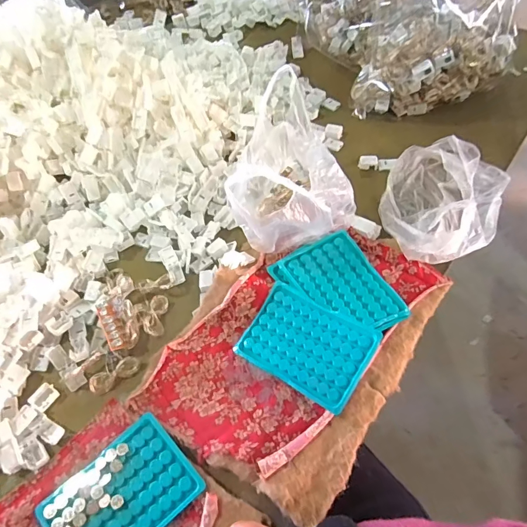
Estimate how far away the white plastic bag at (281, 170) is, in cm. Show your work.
Opposite edges: (274, 73), (349, 226)
True size ≈ 20.5 cm
Apparent size = sqrt((349 - 274)^2 + (226 - 73)^2) = 170 px
Focal length ≈ 390 px
Distance from the camera = focal length * true size / apparent size = 390 * 20.5 / 170 = 47.0 cm
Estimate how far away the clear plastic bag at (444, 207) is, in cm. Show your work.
Opposite edges: (379, 202), (502, 202)
True size ≈ 15.5 cm
Apparent size = 502 - 379 = 123 px
Distance from the camera = focal length * true size / apparent size = 390 * 15.5 / 123 = 49.1 cm
